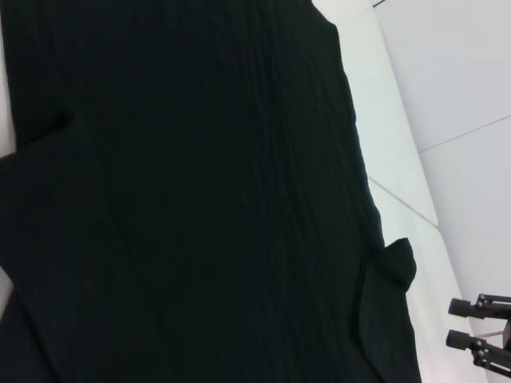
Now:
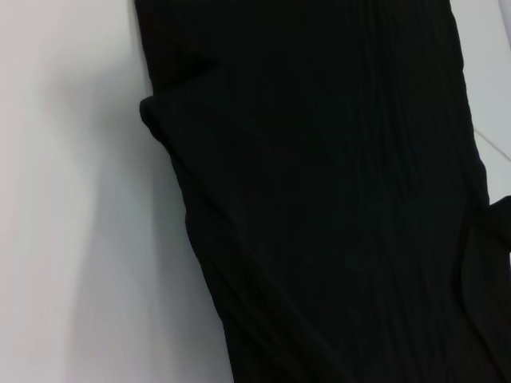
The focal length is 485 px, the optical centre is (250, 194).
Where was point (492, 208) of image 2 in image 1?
[386, 250]
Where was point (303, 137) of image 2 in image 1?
[194, 192]
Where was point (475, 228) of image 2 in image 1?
[372, 271]
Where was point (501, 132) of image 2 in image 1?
[395, 178]
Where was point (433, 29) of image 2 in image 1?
[325, 86]
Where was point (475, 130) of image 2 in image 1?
[369, 178]
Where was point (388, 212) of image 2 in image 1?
[284, 261]
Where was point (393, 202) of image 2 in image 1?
[289, 251]
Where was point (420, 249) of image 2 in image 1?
[317, 295]
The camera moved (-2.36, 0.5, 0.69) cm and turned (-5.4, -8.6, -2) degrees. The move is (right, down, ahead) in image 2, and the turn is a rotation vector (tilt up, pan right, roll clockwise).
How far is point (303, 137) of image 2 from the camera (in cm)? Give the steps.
In image 1: (194, 192)
Lens distortion: small
With the camera's turn undone = (194, 192) rotated by (5.4, 8.6, 2) degrees = (268, 146)
Shift in x = 268 − 303 = -35 px
Pixels from centre = 268 − 250 = 18 px
Depth = (focal length × move right − pixels from centre × move ahead) / shift = (485 × (-2.36) − 18 × 0.69) / (-35) = (-1144.6 − 12.42) / (-35) = -1157.02 / (-35) = 33.1 cm
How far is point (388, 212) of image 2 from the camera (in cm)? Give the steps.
In image 1: (284, 261)
Lens distortion: small
With the camera's turn undone = (284, 261) rotated by (5.4, 8.6, 2) degrees = (356, 218)
Shift in x = 356 − 388 = -32 px
Pixels from centre = 356 − 250 = 106 px
Depth = (focal length × move right − pixels from centre × move ahead) / shift = (485 × (-2.36) − 106 × 0.69) / (-32) = (-1144.6 − 73.14) / (-32) = -1217.74 / (-32) = 38.1 cm
